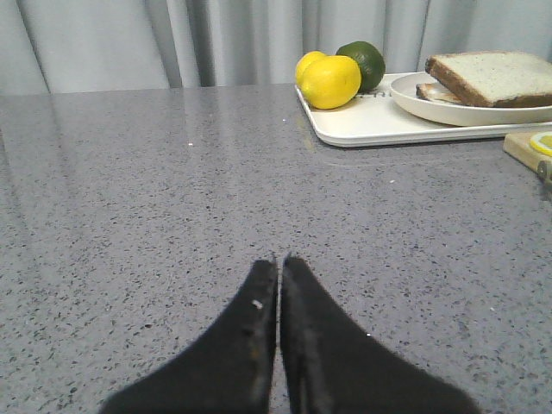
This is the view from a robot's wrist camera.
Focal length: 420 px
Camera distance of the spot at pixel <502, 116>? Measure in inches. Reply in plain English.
From where the picture was taken, the spot at pixel <502, 116> is about 15.8in away.
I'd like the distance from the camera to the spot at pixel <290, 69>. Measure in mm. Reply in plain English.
Measured from the camera, the spot at pixel <290, 69> is 693mm away.
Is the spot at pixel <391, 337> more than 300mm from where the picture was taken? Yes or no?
no
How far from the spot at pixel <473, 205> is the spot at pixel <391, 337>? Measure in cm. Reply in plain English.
Taking depth into account, the spot at pixel <391, 337> and the spot at pixel <473, 205> are 14.7cm apart.
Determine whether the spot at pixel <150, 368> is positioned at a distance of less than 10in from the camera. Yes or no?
yes
